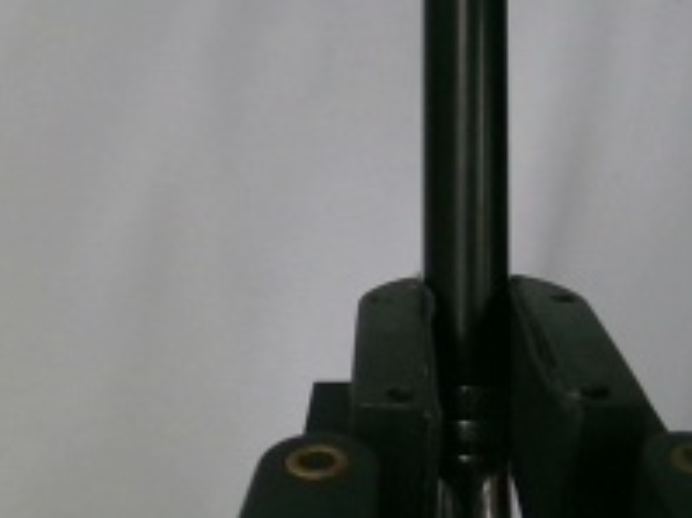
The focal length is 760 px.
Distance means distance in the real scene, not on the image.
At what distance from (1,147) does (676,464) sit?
0.769 ft

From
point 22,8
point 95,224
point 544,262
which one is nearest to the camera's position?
point 544,262

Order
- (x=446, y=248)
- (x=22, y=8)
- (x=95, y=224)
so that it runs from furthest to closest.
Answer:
(x=22, y=8) → (x=95, y=224) → (x=446, y=248)

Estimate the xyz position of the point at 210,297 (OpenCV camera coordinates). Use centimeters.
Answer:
(-3.9, 1.2, 22.5)

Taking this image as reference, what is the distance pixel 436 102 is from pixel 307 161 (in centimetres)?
14.6

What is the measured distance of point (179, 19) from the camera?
25.1 cm

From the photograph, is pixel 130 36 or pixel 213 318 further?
pixel 130 36

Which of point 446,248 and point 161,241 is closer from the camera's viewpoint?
point 446,248

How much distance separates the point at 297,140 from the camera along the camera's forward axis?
23.5 centimetres

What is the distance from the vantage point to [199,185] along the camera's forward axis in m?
0.23

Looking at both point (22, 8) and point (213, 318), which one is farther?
point (22, 8)

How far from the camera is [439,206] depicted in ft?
0.29

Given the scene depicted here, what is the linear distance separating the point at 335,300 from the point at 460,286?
0.439ft

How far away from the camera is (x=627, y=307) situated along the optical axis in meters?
0.21

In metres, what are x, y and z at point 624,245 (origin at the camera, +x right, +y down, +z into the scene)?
(0.081, -0.004, 0.214)

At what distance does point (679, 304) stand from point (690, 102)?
62 millimetres

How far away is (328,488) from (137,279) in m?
0.18

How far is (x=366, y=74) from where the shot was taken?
0.780 feet

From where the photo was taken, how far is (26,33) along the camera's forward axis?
256 mm

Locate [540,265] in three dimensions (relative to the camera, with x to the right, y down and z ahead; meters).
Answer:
(0.056, 0.002, 0.215)

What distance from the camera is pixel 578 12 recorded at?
235 mm

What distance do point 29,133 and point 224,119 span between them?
63 mm

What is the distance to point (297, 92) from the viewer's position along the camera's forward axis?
0.784 feet
